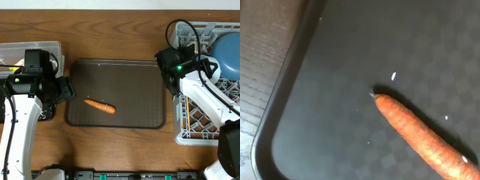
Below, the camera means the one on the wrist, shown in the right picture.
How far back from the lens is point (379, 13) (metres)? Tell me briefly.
The scene depth at point (379, 13) is 0.249 meters.
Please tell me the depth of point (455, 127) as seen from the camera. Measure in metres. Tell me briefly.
Along the camera's viewing axis, point (455, 127) is 0.279 meters out.
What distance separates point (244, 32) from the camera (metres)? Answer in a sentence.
Relative to the camera, point (244, 32) sits at a depth of 0.232 meters.
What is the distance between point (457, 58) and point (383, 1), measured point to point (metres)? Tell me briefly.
Straight-line distance, point (457, 58) to point (383, 1): 0.081 meters.
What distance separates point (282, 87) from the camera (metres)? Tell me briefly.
Point (282, 87) lies at roughly 0.239 meters from the camera.
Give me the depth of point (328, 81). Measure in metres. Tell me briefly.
The range from the camera to point (328, 81) is 0.248 meters.
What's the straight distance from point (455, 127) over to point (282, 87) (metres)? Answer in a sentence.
The actual distance between point (455, 127) and point (282, 87) is close to 0.158 meters.
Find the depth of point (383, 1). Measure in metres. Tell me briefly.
The scene depth at point (383, 1) is 0.248 meters.
